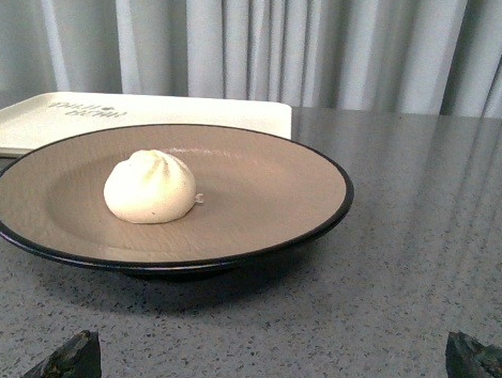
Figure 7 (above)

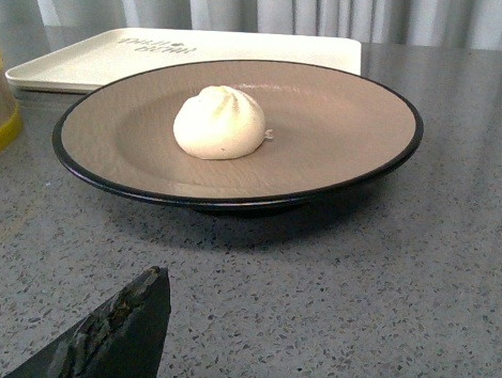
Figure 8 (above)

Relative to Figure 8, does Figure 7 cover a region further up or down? up
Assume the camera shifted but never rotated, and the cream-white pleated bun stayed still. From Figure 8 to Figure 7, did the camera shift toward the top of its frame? yes
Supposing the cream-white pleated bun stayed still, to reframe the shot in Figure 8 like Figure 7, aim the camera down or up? up
